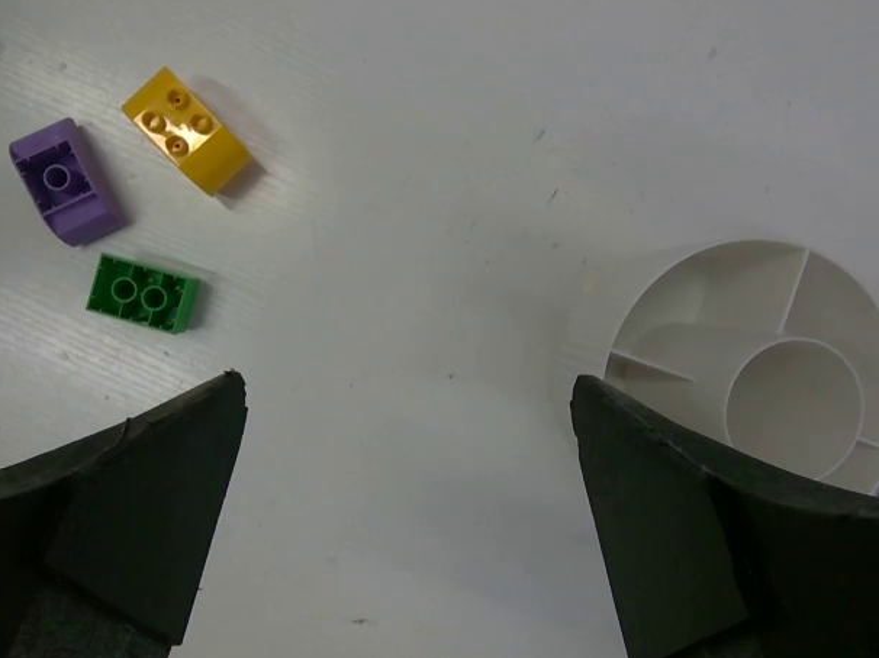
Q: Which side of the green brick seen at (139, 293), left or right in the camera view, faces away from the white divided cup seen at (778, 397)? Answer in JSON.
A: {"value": "left"}
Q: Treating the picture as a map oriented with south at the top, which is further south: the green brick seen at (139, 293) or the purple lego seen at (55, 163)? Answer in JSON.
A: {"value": "the purple lego"}
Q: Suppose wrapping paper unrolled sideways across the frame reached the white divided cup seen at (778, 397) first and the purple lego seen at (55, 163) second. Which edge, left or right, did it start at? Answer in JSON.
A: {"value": "right"}
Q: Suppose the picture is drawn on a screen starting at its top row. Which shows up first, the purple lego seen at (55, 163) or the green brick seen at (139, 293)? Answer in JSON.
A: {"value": "the purple lego"}
